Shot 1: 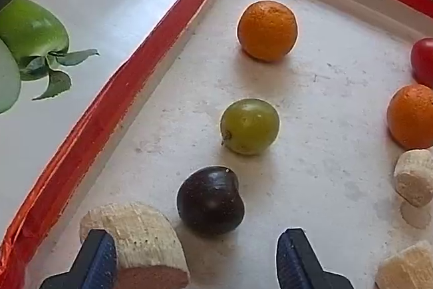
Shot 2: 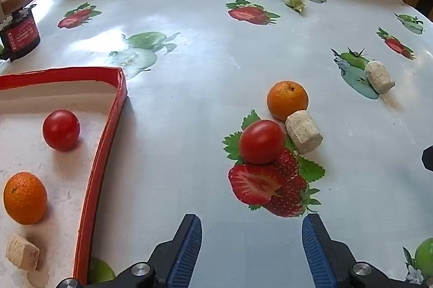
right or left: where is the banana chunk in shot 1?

left

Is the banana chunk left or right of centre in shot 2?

right

